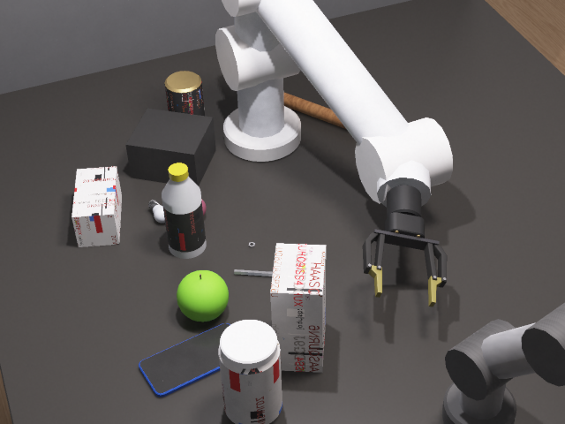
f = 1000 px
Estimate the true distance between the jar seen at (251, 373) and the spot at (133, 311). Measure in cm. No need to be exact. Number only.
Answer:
32
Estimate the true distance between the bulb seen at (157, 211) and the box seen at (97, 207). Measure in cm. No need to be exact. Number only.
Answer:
11
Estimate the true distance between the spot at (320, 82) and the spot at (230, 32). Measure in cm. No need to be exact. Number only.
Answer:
20
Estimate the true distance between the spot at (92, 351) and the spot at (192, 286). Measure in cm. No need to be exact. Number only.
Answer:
18
